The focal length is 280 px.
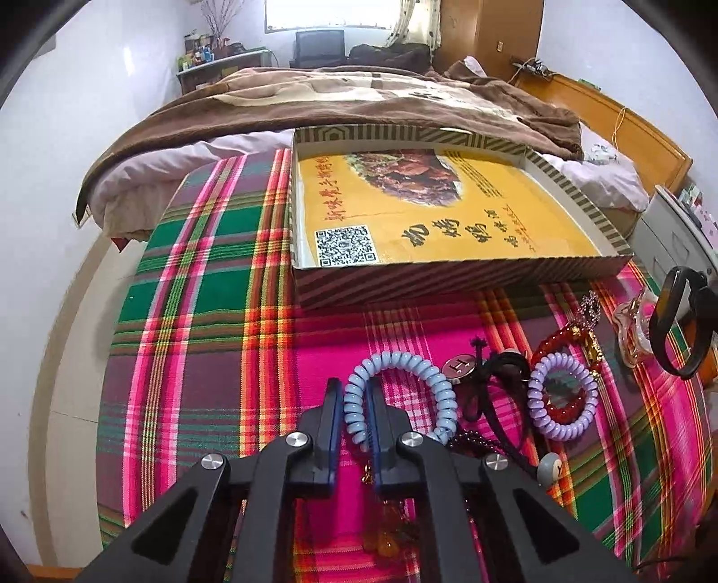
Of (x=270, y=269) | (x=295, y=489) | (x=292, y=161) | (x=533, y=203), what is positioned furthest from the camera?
(x=533, y=203)

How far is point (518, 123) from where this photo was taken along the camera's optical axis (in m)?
0.72

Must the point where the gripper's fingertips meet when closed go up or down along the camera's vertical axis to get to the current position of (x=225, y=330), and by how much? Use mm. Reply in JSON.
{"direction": "up", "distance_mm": 25}

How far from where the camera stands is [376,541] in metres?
0.09

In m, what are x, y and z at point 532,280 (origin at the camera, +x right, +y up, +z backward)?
(0.128, 0.024, -0.170)

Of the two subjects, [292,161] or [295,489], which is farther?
[292,161]

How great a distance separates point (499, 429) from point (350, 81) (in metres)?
1.13

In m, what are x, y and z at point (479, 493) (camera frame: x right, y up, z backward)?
(0.033, -0.048, -0.057)

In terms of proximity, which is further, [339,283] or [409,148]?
[409,148]

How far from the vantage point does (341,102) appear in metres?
0.59

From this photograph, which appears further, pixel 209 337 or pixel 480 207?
pixel 480 207

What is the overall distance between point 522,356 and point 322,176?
0.23m

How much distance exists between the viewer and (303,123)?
0.46 m

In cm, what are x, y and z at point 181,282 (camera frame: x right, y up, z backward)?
(-12.5, 2.2, -16.8)

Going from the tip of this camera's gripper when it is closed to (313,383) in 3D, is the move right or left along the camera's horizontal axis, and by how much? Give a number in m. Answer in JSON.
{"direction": "left", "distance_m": 0.021}

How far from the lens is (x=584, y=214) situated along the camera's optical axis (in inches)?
8.99

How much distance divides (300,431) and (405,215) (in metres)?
0.18

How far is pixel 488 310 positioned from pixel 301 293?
116 millimetres

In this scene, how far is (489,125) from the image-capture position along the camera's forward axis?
636 mm

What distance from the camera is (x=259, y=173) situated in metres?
0.26

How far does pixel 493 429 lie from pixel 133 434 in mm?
190

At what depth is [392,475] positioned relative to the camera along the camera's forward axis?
0.07 m

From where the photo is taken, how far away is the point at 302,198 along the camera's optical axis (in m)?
0.22

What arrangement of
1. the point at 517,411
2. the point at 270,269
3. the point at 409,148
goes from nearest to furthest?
1. the point at 517,411
2. the point at 270,269
3. the point at 409,148

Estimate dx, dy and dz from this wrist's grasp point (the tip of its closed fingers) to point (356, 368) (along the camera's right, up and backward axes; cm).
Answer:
(0.0, 0.9, -0.1)

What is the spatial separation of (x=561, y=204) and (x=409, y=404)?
32.7 cm

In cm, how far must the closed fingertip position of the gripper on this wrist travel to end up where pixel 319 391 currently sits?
1.8
